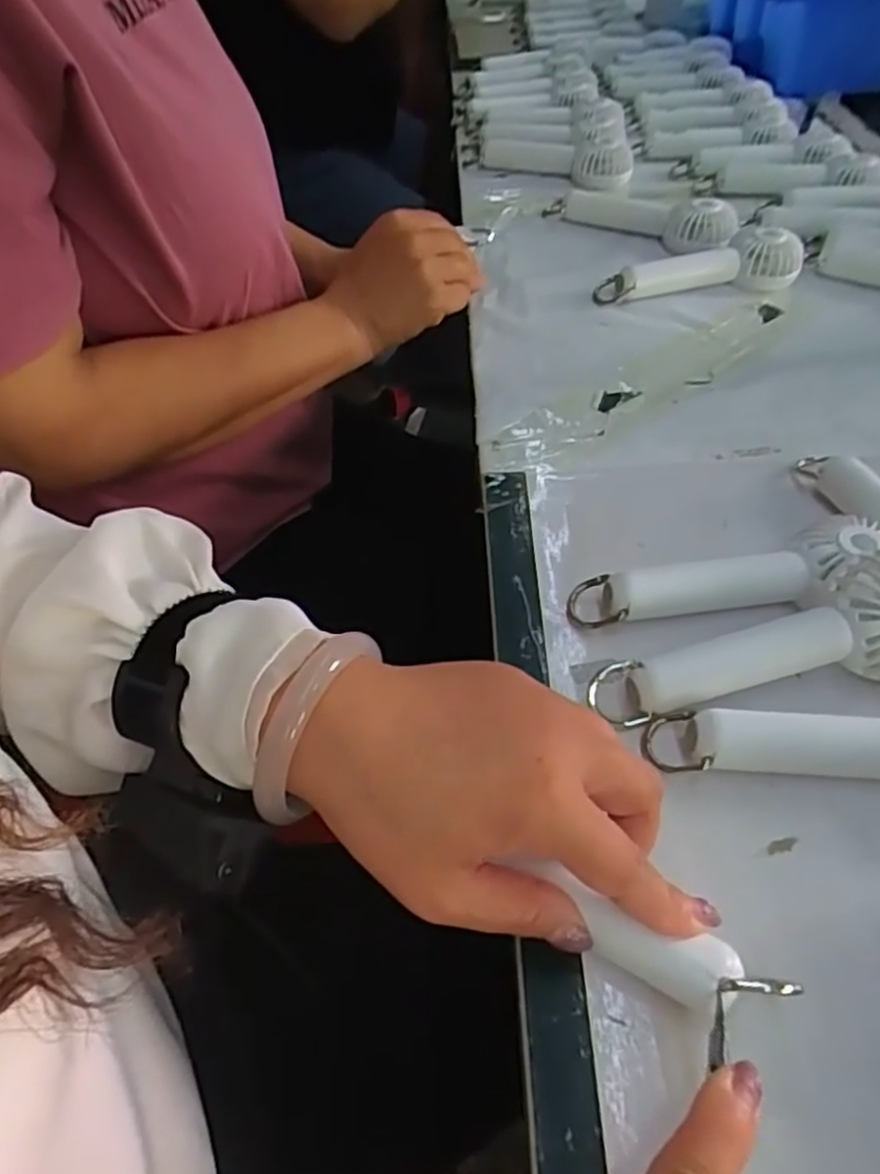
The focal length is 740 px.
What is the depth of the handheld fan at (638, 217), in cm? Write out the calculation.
Edge pixels: (562, 217), (738, 228)
Physical span ≈ 15.1 cm
Apparent span = √((738 - 562)² + (228 - 217)²) = 176 px
Depth = focal length · physical span / apparent span = 740 · 15.1 / 176 = 63.5 cm
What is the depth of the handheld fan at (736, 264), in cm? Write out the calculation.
Edge pixels: (595, 288), (800, 272)
Physical span ≈ 15.8 cm
Apparent span = √((800 - 595)² + (288 - 272)²) = 206 px
Depth = focal length · physical span / apparent span = 740 · 15.8 / 206 = 56.8 cm
